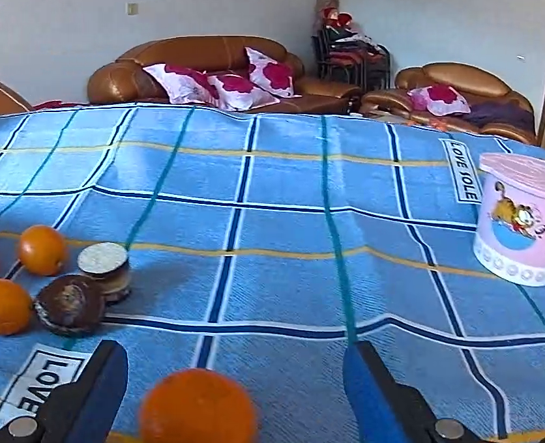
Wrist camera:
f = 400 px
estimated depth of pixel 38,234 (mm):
245
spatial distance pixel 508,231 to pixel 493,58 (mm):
3989
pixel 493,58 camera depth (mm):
3296
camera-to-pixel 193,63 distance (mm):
2686
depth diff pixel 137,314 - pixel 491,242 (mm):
-68
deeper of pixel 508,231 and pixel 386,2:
pixel 386,2
